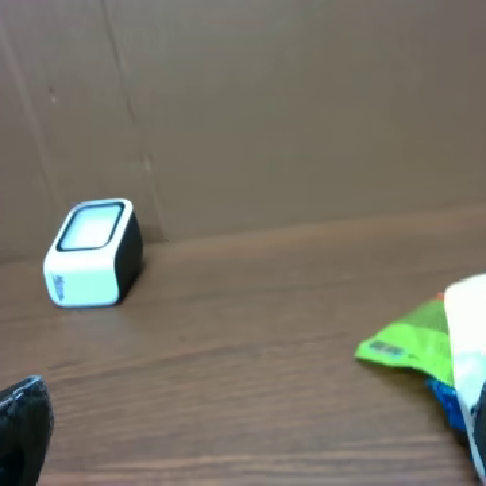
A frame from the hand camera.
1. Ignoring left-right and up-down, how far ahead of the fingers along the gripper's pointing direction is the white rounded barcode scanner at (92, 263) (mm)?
364 millimeters forward.
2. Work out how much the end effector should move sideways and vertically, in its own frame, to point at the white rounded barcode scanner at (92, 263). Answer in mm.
You'd move 192 millimeters to the left and 156 millimeters down.
